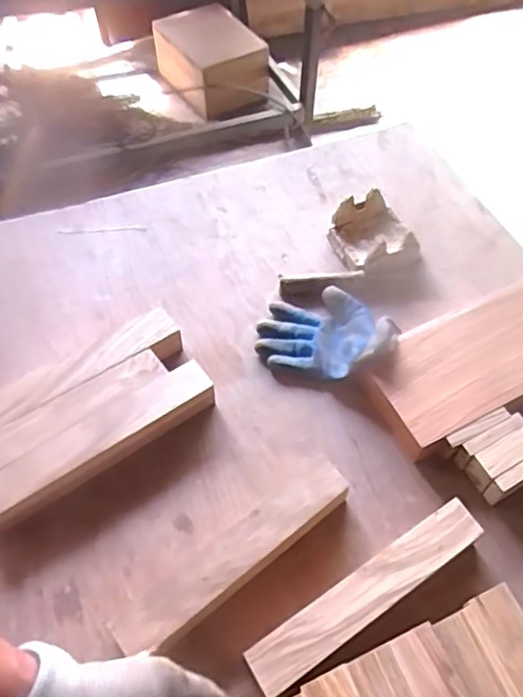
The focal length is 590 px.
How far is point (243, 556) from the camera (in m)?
0.556
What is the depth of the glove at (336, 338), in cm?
74.6
